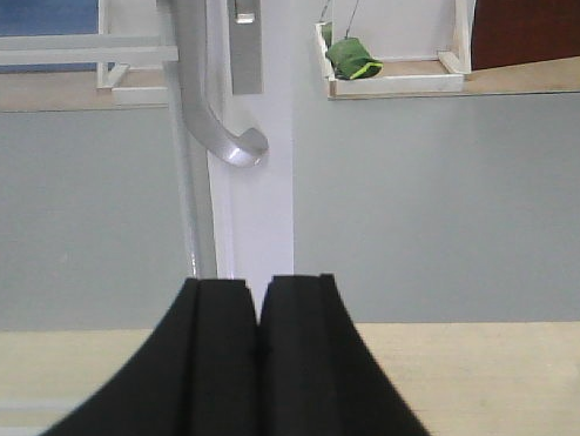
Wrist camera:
**please estimate depth for the spot at [487, 128]**
8.0 feet.

**please estimate depth for the handle seen at [203, 89]**
1.5 feet.

**please estimate depth for the spot at [450, 181]**
6.7 feet.

**please estimate depth for the spot at [343, 102]**
8.9 feet.

